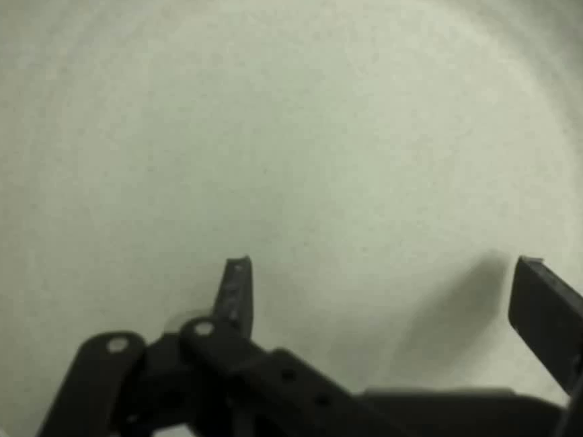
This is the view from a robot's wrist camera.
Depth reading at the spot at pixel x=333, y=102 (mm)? Approximately 155 mm
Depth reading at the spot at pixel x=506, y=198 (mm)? Approximately 162 mm
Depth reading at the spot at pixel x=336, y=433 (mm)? Approximately 77 mm
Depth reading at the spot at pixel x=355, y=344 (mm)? Approximately 186 mm
